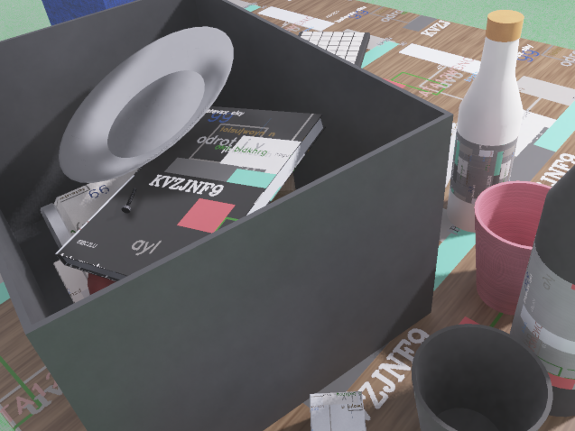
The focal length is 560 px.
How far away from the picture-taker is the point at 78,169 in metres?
0.527

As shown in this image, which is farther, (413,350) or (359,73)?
(413,350)

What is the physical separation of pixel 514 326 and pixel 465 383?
0.195 ft

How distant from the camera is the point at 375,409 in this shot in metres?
0.467

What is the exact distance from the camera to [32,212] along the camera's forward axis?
0.681m

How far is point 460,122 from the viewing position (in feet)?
1.790

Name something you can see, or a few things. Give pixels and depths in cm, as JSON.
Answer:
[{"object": "book", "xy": [194, 188], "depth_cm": 45.6}, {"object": "bottle", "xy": [487, 121], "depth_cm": 52.0}, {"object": "cup", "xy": [477, 398], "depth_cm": 44.5}, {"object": "plate", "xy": [145, 105], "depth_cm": 57.0}]

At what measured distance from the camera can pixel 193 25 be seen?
67.5cm

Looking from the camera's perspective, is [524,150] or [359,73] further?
[524,150]

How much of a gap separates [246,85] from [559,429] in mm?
461

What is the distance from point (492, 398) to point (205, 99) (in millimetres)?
351

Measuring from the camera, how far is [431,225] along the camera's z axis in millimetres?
452

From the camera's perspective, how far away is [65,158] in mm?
546

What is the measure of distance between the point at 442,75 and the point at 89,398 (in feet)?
2.424

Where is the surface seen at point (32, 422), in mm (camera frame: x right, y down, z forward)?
(-219, 178, 490)

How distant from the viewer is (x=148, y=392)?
1.162 feet

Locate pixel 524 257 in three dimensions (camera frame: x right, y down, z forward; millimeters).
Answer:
(196, 35, 459)
